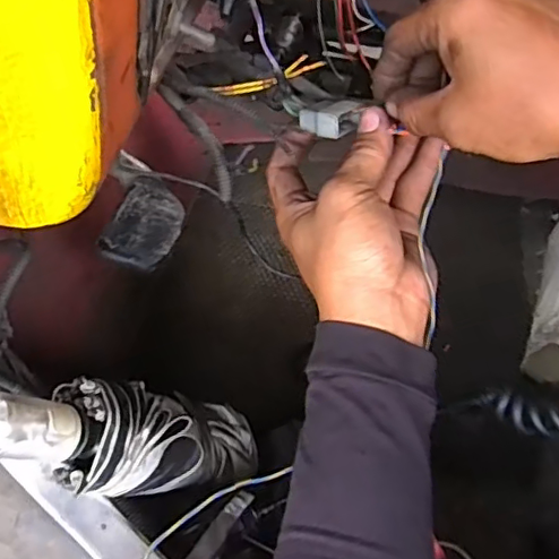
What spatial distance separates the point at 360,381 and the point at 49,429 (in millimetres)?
161

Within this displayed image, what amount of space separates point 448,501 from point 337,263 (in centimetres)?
36.2

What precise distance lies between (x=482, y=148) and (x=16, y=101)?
20.4 cm

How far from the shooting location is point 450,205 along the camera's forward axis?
828 mm

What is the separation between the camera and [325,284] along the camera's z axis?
0.332m

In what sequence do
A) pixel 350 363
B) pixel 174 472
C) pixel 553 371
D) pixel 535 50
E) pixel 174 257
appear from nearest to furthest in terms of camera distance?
pixel 535 50 → pixel 350 363 → pixel 553 371 → pixel 174 472 → pixel 174 257

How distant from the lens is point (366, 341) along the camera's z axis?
31.4 cm

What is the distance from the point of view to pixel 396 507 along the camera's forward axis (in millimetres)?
292

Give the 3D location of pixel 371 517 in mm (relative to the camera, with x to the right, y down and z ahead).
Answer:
(40, 104, 287)

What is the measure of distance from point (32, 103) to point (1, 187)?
6.9 centimetres

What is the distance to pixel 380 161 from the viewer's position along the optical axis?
355 mm

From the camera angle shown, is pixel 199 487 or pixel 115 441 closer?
pixel 115 441

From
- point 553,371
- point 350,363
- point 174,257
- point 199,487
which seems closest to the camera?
point 350,363

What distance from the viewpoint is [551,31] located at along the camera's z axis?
0.864 feet

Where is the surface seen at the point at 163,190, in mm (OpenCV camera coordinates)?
(-108, -83, 583)

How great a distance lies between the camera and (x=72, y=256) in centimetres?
70.8

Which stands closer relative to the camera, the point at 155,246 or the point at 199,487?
the point at 199,487

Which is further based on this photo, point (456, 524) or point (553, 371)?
point (456, 524)

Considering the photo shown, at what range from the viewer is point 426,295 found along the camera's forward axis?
1.107 feet

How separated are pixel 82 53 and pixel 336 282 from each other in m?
0.174

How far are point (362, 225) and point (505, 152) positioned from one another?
7.6 cm

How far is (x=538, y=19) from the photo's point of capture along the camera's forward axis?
0.869 feet

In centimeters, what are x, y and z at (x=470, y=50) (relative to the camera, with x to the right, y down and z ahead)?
(8.4, -10.1, 27.5)
